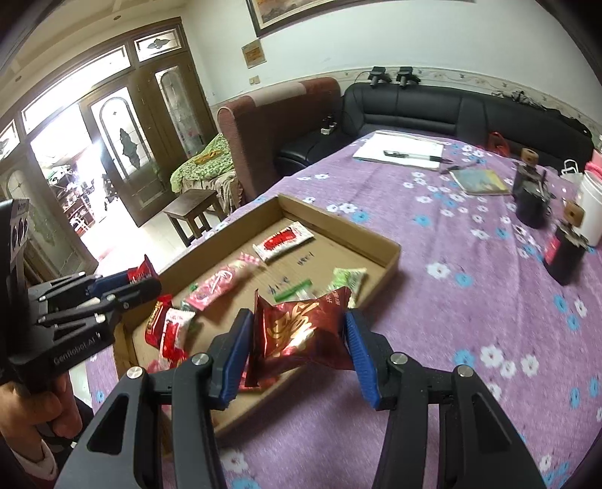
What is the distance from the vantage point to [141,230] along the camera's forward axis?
7.767 feet

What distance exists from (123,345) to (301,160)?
1.230 m

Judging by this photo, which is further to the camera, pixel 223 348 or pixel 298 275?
pixel 298 275

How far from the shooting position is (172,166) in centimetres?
261.2

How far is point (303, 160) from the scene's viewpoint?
1.226 m

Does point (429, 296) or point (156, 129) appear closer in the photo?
point (429, 296)

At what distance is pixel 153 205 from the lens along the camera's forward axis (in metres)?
2.558

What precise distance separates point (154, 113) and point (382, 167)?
308.3 centimetres

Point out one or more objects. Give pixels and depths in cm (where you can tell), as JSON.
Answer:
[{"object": "booklet", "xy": [480, 181], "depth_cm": 31.3}, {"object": "dark red foil snack bag", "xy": [301, 330], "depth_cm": 10.5}, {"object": "white tub", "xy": [590, 211]}, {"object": "purple flowered tablecloth", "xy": [451, 301], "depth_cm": 19.1}, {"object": "pen", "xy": [402, 152], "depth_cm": 44.2}]

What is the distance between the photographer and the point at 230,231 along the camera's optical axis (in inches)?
12.20

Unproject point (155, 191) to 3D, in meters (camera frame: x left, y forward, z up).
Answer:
(1.919, 2.551, 0.816)

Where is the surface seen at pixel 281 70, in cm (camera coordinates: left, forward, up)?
(17.2, 168.4, 173.3)

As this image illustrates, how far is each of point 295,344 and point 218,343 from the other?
0.034 m

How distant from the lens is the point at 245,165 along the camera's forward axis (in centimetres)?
127.7

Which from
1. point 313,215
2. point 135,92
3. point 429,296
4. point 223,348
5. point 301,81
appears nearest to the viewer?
point 223,348

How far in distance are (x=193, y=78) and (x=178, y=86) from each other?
0.823 ft

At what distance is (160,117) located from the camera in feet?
7.189

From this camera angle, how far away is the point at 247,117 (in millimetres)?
1098
